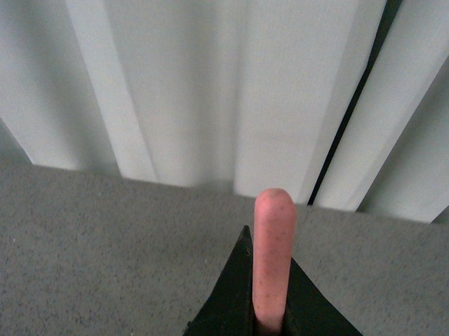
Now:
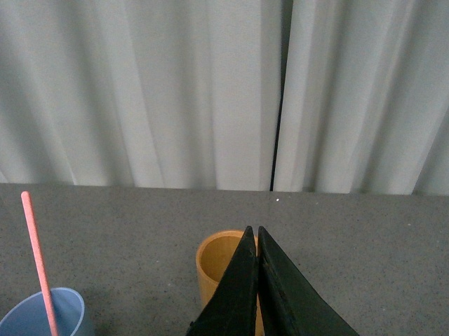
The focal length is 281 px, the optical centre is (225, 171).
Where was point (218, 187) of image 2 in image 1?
[236, 191]
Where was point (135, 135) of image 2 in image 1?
[109, 107]
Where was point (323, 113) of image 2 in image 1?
[435, 98]
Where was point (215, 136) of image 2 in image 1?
[241, 122]
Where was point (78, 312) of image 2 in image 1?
out of view
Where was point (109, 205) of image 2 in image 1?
[73, 208]
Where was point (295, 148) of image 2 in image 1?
[371, 156]
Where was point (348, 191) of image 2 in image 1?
[431, 217]
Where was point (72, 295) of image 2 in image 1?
out of view
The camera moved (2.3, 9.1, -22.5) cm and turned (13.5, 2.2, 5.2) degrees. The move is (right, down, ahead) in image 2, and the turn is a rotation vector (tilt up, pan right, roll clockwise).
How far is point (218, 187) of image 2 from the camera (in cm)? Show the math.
Same point in image 1: (236, 191)
Lens distortion: small
Without the rotation = (236, 191) rotated by (-13.5, -2.2, -5.2) degrees = (230, 259)
Parallax in y = 259 - 187 = 72 px
Pixels from centre = 259 - 171 = 88 px
Depth = (focal length * move down - pixels from centre * move ahead) / parallax = (281 * 9.1 - 88 * (-22.5)) / 72 = (2557.1 - (-1980)) / 72 = 4537.1 / 72 = 63.0 cm
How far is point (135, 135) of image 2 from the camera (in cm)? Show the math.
Same point in image 1: (109, 107)
Lens distortion: small
Without the rotation = (109, 107) rotated by (-13.5, -2.2, -5.2) degrees = (96, 185)
Parallax in y = 185 - 135 = 50 px
Pixels from centre = 185 - 171 = 14 px
Depth = (focal length * move down - pixels from centre * move ahead) / parallax = (281 * 9.1 - 14 * (-22.5)) / 50 = (2557.1 - (-315)) / 50 = 2872.1 / 50 = 57.4 cm
